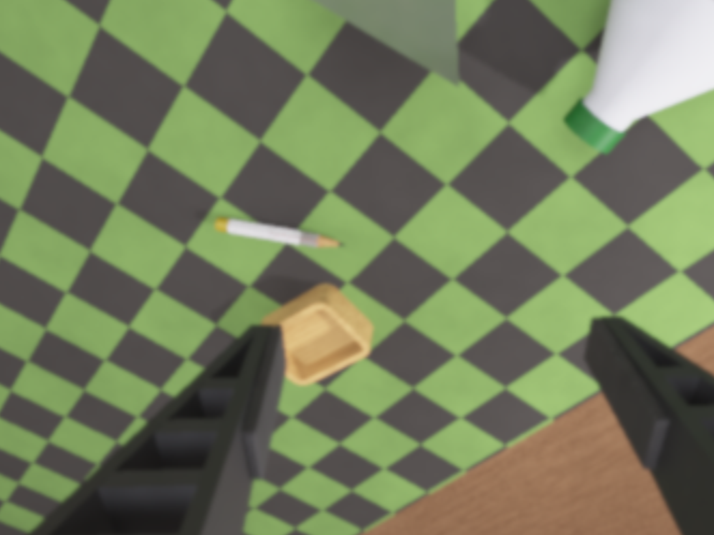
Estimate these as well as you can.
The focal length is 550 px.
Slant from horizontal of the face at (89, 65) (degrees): 0
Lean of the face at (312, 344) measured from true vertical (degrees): 89
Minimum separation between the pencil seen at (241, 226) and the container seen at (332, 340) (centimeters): 3.8
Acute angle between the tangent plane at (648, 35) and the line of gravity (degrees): 44
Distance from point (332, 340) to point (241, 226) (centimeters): 12.1
